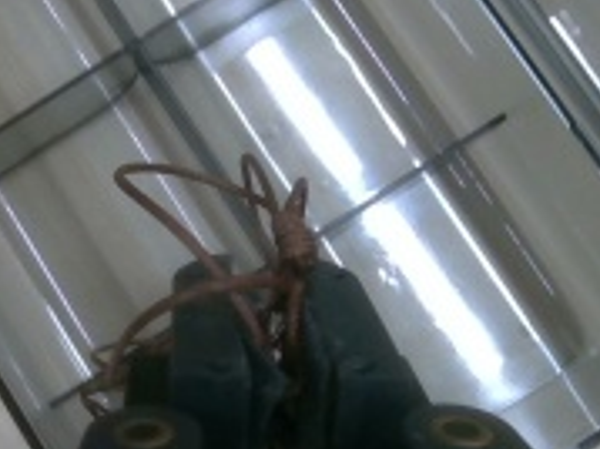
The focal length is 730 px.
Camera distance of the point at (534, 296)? 7.5 inches
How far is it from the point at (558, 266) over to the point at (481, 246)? 0.8 inches
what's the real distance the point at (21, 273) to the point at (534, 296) 5.1 inches
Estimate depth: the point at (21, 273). 7.0 inches
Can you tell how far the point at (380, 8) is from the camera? 7.7 inches
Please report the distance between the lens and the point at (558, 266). 7.6 inches
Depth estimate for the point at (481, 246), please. 7.5 inches
